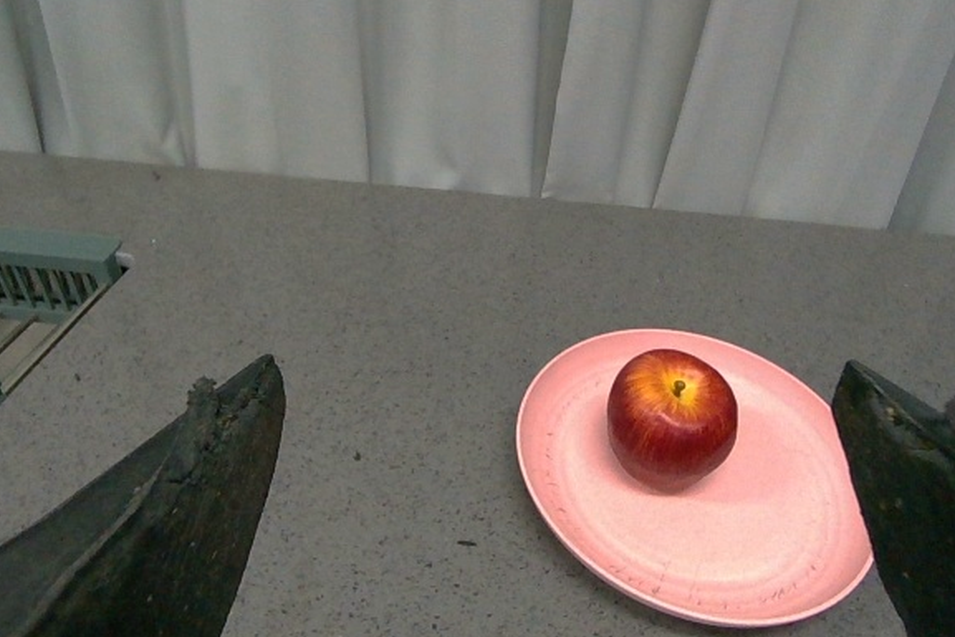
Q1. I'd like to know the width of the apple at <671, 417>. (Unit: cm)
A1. Best guess: 7.6 cm.

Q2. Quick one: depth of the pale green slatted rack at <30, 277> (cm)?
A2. Roughly 63.5 cm from the viewpoint.

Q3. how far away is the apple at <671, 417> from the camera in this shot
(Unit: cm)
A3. 38.7 cm or so.

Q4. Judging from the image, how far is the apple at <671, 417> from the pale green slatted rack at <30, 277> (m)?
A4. 0.611 m

